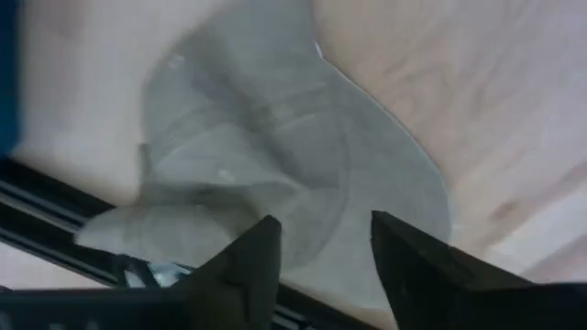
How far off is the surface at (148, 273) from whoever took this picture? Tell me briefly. Depth: 21.4 cm.
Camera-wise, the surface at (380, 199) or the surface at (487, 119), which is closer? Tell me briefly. I'd say the surface at (487, 119).
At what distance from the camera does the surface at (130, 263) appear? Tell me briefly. It's roughly 21.8 cm from the lens.
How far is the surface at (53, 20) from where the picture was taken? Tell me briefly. I'd estimate 17.1 cm.
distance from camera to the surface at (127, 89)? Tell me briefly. Its depth is about 18.8 cm.
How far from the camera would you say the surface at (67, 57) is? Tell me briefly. The camera is 18.1 cm from the surface at (67, 57).
